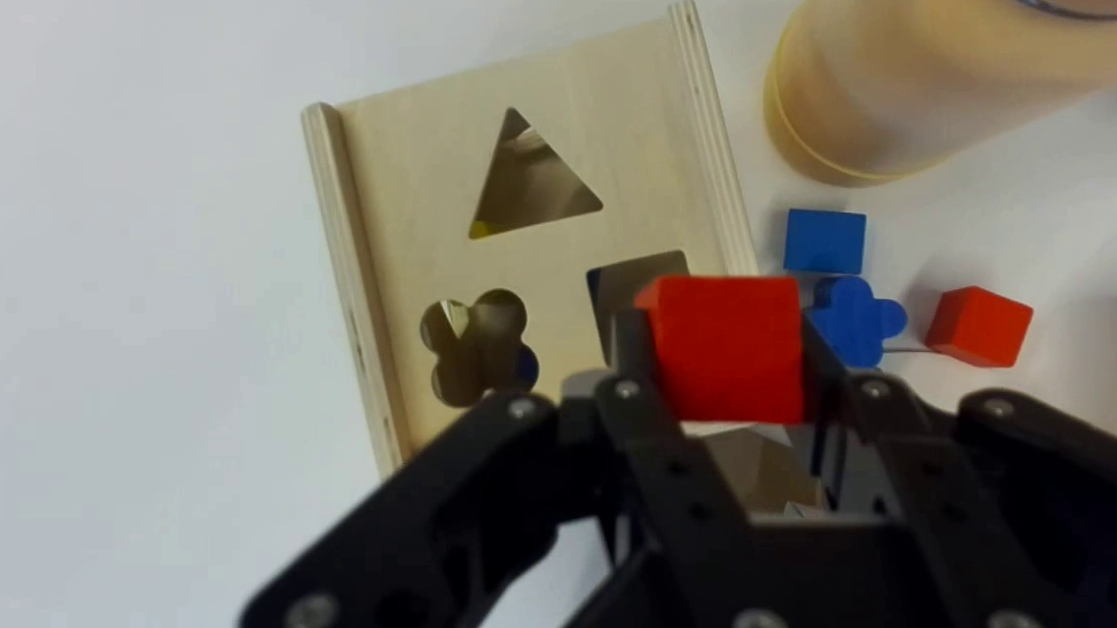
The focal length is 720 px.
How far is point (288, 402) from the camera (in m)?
0.395
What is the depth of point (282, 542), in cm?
39.5
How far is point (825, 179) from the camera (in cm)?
34.8
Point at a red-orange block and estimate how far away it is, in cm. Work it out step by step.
Pixel: (977, 331)
Endpoints: (966, 362), (992, 292)
Span in the image = sqrt((992 - 966)^2 + (362 - 292)^2) = 75 px
Real span: about 3.4 cm
Distance = focal length * real span / span in the image = 720 * 3.4 / 75 = 32.6 cm
